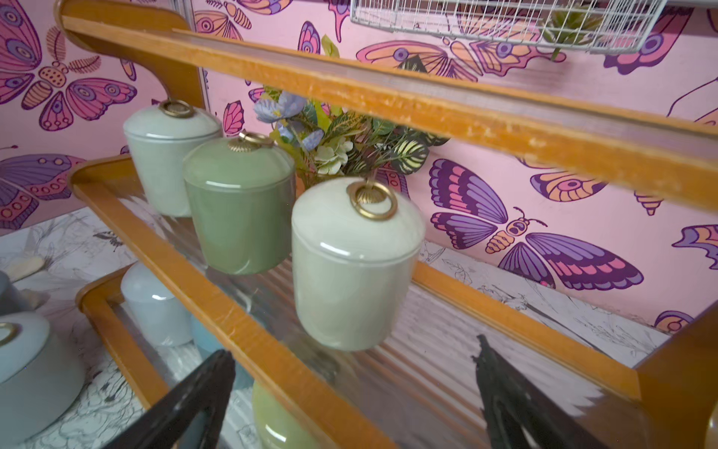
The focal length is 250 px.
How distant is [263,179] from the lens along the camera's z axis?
0.539 feet

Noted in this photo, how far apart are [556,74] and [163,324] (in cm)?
59.0

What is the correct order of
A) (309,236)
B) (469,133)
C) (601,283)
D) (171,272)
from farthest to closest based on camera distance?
(601,283), (171,272), (309,236), (469,133)

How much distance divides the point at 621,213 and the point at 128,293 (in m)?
0.67

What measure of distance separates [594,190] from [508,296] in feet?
0.67

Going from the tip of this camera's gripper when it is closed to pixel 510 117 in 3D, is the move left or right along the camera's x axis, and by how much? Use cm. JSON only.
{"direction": "right", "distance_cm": 4.2}

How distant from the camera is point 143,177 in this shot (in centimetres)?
22.2

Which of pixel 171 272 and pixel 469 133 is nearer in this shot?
pixel 469 133

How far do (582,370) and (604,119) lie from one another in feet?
0.49

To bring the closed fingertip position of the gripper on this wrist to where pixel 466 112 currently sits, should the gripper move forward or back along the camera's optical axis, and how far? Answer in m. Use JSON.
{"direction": "back", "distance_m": 0.023}

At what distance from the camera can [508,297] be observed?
1.404 feet

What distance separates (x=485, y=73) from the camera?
0.41 meters

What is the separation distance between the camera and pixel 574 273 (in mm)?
458

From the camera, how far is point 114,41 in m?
0.18

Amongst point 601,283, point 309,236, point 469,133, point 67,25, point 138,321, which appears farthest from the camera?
point 601,283

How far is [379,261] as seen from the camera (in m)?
0.12

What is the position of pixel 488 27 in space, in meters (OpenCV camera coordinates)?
(0.204, -0.270, 0.377)

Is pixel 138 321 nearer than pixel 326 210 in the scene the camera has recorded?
No

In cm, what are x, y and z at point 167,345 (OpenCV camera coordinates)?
(-21.0, 13.2, 28.6)

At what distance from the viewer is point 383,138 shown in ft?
1.36

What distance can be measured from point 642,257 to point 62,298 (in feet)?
2.81

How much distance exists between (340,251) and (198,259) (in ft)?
0.49

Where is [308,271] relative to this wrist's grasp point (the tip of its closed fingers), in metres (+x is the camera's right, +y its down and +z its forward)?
(-0.024, -0.025, 0.039)

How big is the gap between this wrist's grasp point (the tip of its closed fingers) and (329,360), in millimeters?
71

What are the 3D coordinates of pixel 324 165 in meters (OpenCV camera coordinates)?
(-0.042, -0.075, 0.368)

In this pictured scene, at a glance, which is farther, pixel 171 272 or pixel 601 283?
pixel 601 283

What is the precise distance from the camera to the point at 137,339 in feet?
0.97
